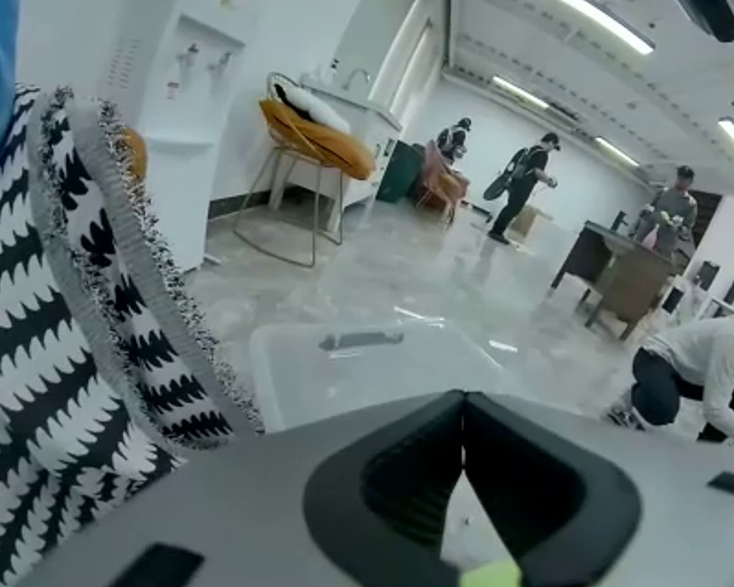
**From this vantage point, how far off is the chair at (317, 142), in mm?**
1030mm

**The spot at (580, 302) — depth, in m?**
2.135m

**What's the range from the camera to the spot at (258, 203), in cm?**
168.2cm

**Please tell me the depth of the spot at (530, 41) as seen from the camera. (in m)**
2.442m

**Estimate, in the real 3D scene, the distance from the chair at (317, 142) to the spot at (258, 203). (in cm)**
79.6cm

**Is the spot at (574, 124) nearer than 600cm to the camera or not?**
yes

